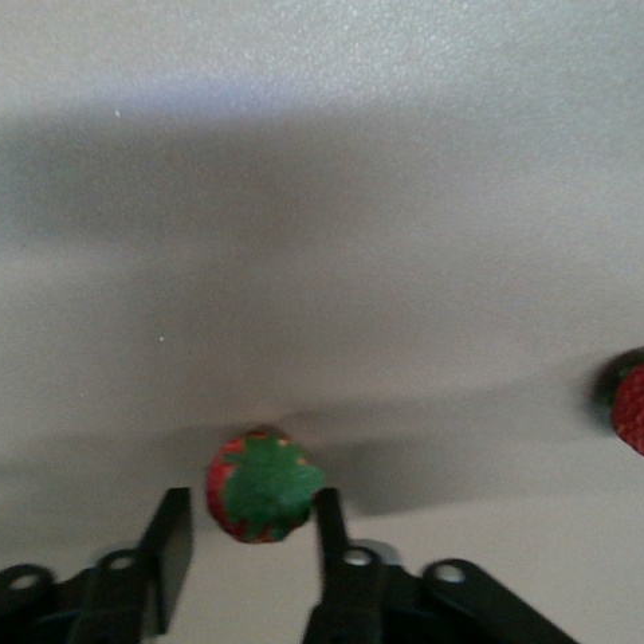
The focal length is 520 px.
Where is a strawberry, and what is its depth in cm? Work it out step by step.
Position in the image: (263, 483)
Endpoints: (221, 526), (299, 448)
Apparent size = sqrt((299 - 221)^2 + (526 - 448)^2) = 110 px
Actual size ≈ 3.0 cm
Depth = focal length * actual size / apparent size = 520 * 3.0 / 110 = 14.2 cm
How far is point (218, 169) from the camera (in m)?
0.126
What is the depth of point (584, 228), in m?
0.131
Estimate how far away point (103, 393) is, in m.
0.151
